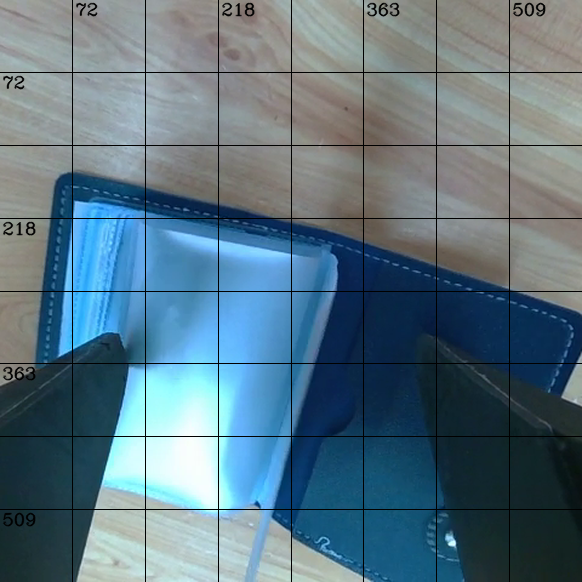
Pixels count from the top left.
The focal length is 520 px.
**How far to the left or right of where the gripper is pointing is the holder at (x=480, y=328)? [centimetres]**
right 7.0

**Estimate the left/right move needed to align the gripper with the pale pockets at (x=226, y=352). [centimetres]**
left 0.8

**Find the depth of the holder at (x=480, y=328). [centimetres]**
16.0

